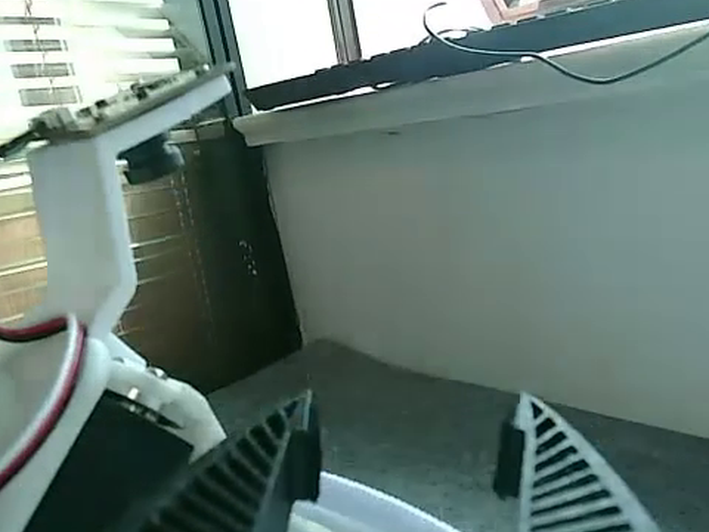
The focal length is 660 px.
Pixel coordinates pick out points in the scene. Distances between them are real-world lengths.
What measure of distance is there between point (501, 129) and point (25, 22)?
43.8cm

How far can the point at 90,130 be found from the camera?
14.0cm

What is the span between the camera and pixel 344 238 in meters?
0.683

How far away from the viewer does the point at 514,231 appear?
522 mm

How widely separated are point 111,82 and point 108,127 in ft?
1.909

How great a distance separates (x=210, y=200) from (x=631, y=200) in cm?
44.9

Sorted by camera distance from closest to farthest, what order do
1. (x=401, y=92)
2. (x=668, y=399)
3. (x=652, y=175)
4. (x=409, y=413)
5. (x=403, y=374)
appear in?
(x=652, y=175) → (x=668, y=399) → (x=401, y=92) → (x=409, y=413) → (x=403, y=374)

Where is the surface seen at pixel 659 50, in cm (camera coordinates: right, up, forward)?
(16.6, 11.7, 36.3)

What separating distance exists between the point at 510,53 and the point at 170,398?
0.356 m

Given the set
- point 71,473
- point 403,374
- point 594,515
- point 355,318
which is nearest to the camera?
point 594,515

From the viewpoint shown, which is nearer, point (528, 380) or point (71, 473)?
point (71, 473)

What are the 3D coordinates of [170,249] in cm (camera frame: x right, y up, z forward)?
(-19.4, 1.8, 71.1)

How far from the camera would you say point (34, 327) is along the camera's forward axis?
0.140 meters

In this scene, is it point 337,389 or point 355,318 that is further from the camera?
point 355,318

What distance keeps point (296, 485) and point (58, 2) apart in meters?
0.645

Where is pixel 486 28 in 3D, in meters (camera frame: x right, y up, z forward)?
(0.087, 0.156, 0.442)

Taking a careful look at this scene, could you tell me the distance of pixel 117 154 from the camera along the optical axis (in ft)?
0.475

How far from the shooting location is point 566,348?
51.8 centimetres

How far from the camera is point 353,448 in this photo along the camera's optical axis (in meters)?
0.529

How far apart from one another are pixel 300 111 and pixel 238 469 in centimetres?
54.5

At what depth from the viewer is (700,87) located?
0.388 meters

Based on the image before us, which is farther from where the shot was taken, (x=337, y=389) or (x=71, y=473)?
(x=337, y=389)

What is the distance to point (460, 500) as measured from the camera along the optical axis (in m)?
0.437
